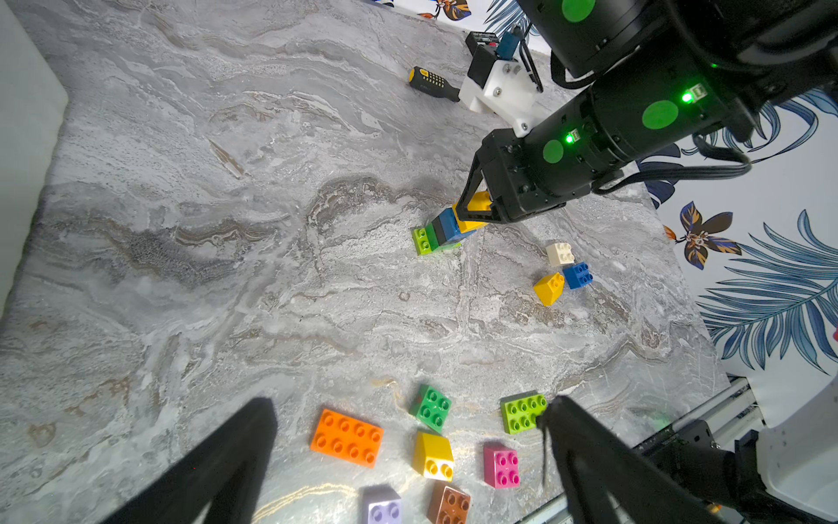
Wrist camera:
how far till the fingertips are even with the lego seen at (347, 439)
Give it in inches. 4.2
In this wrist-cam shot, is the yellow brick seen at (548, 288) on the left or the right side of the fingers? right
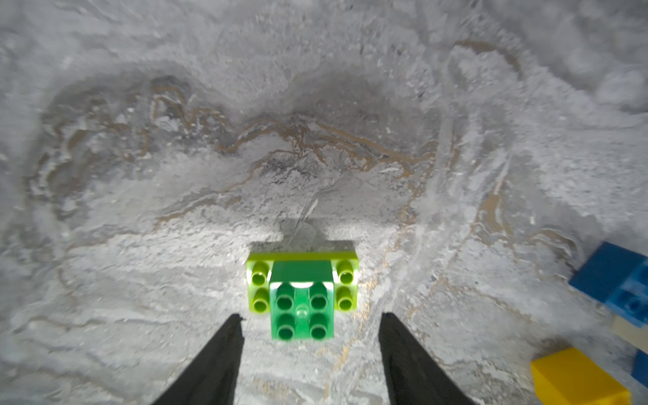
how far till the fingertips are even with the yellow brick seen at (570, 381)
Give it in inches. 0.7
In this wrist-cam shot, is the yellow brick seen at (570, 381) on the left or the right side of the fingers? right
